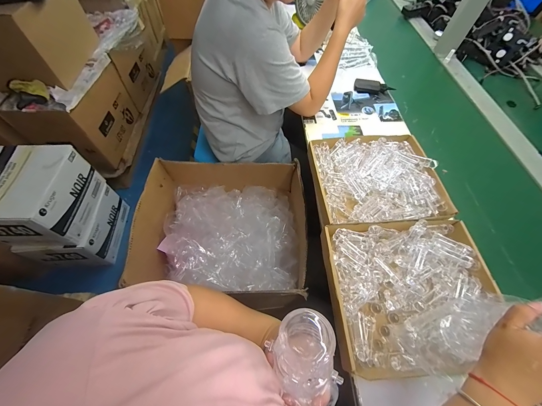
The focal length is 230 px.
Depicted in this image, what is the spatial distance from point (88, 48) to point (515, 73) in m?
2.542

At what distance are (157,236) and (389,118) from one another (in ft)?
2.976

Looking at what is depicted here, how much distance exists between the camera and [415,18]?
1.205 m

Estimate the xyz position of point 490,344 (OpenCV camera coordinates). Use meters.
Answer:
(0.283, 0.183, 0.303)

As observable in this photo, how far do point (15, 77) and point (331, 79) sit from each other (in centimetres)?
150.2

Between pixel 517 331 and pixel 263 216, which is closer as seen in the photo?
pixel 517 331

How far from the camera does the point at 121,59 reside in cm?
152.9

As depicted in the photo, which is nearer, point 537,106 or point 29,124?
point 537,106

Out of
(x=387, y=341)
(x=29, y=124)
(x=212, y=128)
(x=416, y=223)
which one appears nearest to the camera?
(x=387, y=341)

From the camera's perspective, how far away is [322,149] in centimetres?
66.3

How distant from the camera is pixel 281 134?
97.8 centimetres

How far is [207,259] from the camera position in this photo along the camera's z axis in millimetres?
731

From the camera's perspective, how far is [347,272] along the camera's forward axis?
19.69 inches

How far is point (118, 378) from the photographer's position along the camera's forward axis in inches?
7.78

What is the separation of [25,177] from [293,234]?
44.15 inches

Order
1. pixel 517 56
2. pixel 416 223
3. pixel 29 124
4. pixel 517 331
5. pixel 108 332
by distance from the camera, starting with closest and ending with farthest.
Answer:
pixel 108 332 < pixel 517 331 < pixel 416 223 < pixel 517 56 < pixel 29 124

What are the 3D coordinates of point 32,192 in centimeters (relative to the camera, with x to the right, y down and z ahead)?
(-95.2, -4.3, 93.9)

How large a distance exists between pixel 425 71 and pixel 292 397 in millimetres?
1202

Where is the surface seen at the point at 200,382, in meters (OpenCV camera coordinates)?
(-0.073, 0.186, 0.243)

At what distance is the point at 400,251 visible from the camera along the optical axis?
0.506m

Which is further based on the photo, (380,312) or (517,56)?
(517,56)

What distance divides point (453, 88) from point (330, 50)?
0.566 meters

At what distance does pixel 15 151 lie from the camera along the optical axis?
100.6cm
